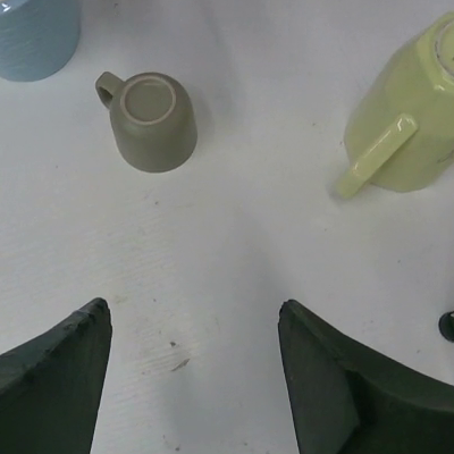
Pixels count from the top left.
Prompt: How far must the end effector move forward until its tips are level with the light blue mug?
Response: ~24.5 cm

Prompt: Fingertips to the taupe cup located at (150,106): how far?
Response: ~20.8 cm

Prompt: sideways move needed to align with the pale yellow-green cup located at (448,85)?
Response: 14.3 cm to the right

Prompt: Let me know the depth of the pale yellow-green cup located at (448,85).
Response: ~24.8 cm

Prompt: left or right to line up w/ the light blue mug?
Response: left

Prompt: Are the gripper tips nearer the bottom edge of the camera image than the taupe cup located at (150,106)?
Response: yes

